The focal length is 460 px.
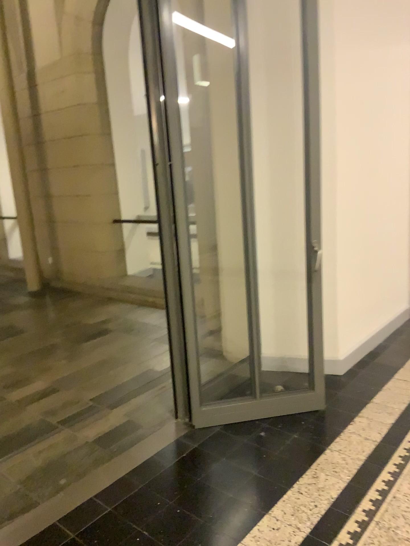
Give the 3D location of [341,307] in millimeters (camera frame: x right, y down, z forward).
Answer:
(997, 291, 3312)

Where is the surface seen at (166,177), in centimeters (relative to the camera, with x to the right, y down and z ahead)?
(-21, -49, 251)

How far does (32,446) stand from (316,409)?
1711mm

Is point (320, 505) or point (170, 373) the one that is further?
point (170, 373)

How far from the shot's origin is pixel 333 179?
2.99 metres

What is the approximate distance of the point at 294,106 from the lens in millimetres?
3051

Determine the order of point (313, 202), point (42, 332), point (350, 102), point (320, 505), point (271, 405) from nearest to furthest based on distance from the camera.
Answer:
point (320, 505) < point (313, 202) < point (271, 405) < point (350, 102) < point (42, 332)

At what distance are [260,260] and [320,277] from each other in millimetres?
478

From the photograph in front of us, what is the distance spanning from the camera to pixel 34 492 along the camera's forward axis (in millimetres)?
2260

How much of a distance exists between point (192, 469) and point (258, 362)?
763mm

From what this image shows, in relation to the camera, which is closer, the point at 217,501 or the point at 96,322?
the point at 217,501

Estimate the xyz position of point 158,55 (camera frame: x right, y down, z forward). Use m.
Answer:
(-0.24, -1.13, 2.43)

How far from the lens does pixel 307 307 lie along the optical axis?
8.89 feet

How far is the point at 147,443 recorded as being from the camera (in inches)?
103

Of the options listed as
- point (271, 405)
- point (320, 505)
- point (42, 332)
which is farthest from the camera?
point (42, 332)

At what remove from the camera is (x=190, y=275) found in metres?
2.61

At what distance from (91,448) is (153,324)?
2.13 meters

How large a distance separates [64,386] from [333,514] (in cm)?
218

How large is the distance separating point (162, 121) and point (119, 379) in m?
1.98

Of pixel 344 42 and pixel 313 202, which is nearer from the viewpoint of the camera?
pixel 313 202

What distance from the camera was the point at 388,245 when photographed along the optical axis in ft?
12.9

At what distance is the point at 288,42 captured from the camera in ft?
9.64

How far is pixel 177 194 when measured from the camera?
2475mm
